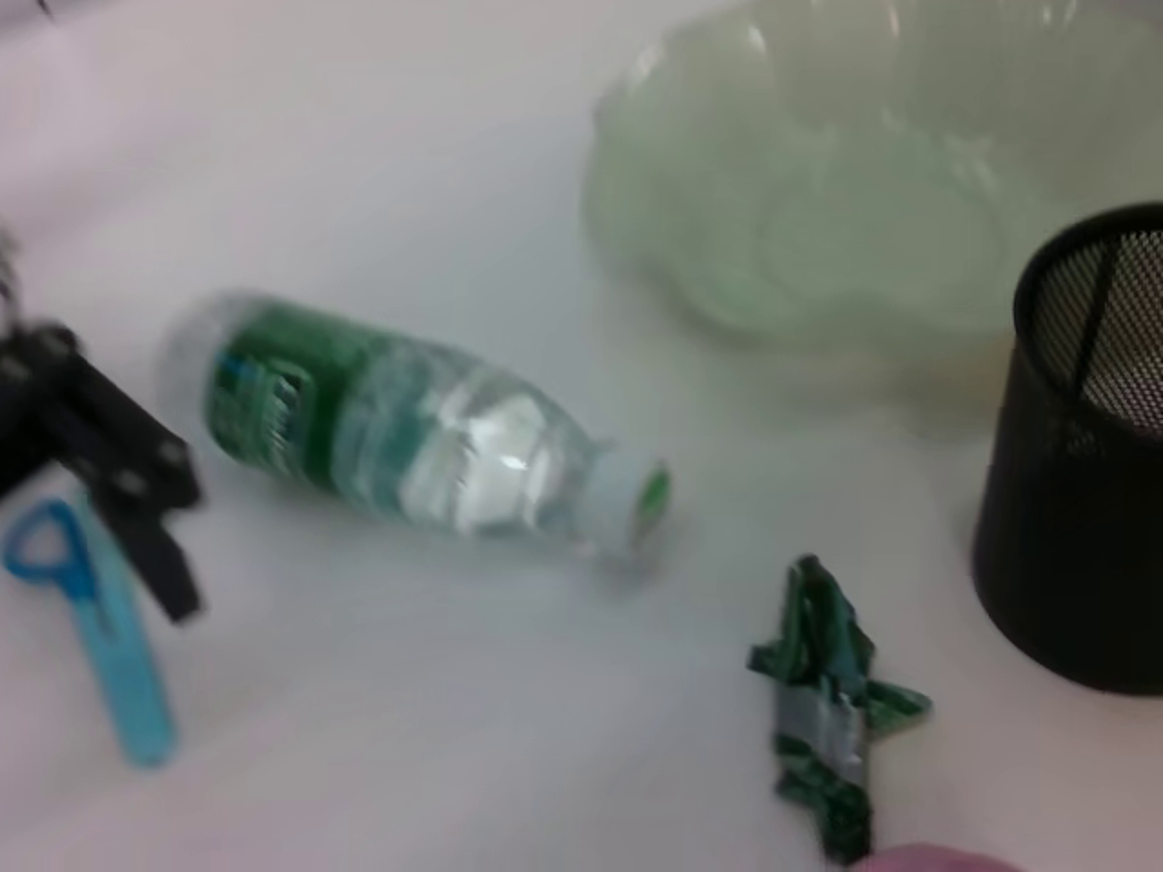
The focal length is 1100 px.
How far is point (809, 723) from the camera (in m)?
0.294
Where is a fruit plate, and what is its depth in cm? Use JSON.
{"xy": [856, 162], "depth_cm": 45.9}
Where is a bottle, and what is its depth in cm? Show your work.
Location: (420, 438)
Opposite edges: (391, 516), (439, 345)
Size in the image = sqrt((439 - 391)**2 + (516 - 345)**2) = 178 px
Real size ~ 5.7 cm
Distance = focal length * real size / size in the image = 1100 * 5.7 / 178 = 35.2 cm
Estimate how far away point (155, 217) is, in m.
0.520
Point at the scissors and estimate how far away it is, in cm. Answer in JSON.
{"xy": [100, 616], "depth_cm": 36.0}
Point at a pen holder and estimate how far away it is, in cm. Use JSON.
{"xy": [1091, 456], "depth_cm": 24.4}
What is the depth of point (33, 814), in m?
0.323
